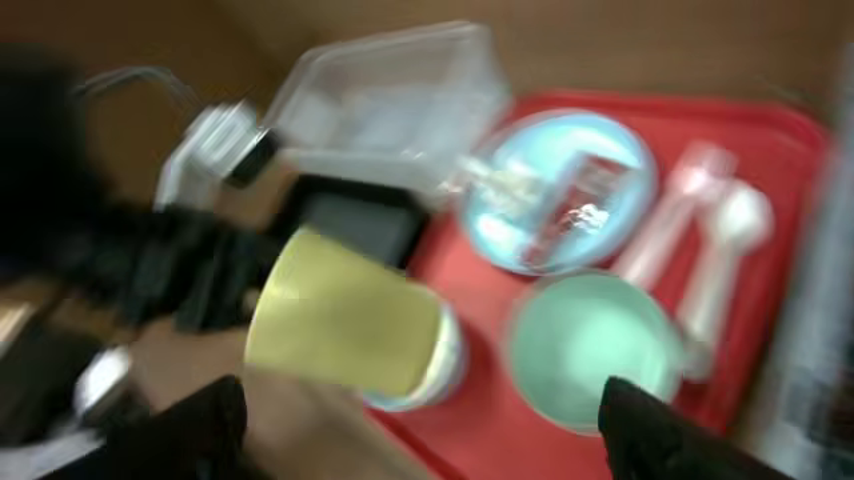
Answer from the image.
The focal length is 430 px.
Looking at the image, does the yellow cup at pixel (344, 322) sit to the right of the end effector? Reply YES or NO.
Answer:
NO.
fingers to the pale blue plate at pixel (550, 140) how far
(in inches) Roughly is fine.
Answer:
About 17 inches.
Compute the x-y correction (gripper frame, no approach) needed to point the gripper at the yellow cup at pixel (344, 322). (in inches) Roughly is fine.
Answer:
2 inches to the left / 2 inches down.
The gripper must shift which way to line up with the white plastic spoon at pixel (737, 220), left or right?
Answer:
Right.
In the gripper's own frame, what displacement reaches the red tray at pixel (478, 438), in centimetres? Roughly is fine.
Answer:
5 centimetres to the right / 25 centimetres down / 20 centimetres forward.
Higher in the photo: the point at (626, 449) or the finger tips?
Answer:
The finger tips.
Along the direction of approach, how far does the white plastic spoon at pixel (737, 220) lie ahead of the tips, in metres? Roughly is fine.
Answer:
About 0.24 metres.
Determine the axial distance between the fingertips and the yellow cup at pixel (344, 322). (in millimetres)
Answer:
About 106 millimetres.
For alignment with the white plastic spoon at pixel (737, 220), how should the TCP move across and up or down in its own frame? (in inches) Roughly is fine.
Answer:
10 inches to the right / 2 inches down.
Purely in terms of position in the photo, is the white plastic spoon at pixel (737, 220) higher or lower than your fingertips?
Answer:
Higher.
